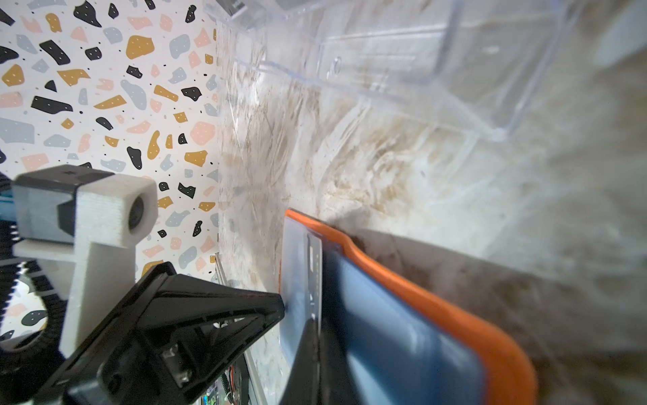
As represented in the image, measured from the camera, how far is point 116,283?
137 millimetres

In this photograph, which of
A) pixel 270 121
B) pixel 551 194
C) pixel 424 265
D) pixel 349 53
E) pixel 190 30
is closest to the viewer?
pixel 551 194

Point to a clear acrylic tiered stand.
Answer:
(420, 70)

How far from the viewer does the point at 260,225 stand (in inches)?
9.21

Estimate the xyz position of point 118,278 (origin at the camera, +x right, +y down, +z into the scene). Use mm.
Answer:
(-123, 45, 138)

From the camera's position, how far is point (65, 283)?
0.406 feet

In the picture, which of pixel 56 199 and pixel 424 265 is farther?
pixel 56 199

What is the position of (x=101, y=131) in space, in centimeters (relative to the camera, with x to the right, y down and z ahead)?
(-49.2, -14.6, 51.0)

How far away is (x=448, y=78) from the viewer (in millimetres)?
64

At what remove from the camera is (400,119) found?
0.079 meters

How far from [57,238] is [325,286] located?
13.0 cm

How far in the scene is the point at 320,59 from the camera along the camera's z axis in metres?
0.123

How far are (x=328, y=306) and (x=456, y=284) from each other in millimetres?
60

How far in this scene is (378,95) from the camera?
8.7cm

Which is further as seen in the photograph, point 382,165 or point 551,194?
point 382,165

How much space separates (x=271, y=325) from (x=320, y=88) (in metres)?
0.144

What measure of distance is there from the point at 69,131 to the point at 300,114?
630mm

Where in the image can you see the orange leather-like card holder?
(420, 291)

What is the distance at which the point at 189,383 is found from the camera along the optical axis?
5.49 inches
